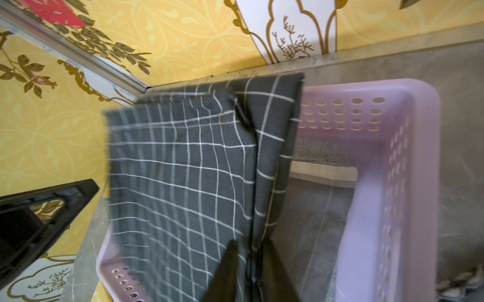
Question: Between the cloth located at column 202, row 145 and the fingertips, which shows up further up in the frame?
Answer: The cloth located at column 202, row 145 is further up in the frame.

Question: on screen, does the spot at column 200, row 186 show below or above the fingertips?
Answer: In the 2D image, the spot at column 200, row 186 is above the fingertips.

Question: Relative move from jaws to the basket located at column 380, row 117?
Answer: Roughly 4.8 inches right, 1.8 inches up and 3.5 inches forward.

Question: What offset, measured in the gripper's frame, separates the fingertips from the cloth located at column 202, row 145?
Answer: That's 1.2 inches left, 1.5 inches up and 1.9 inches forward.

